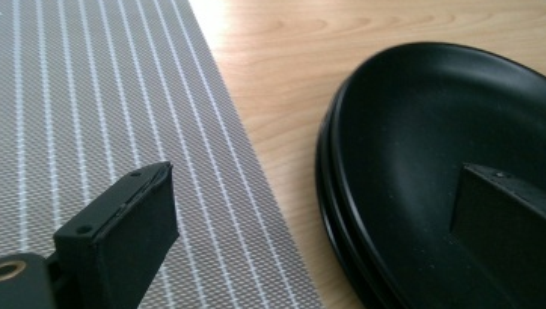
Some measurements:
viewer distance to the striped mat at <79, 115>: 18.5 centimeters
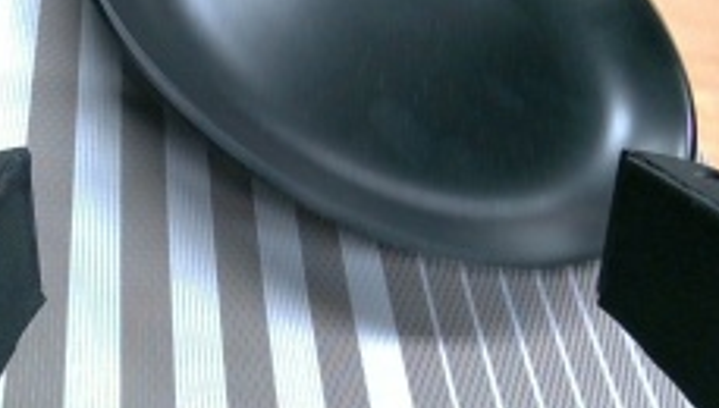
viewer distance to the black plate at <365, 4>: 22.9 centimeters
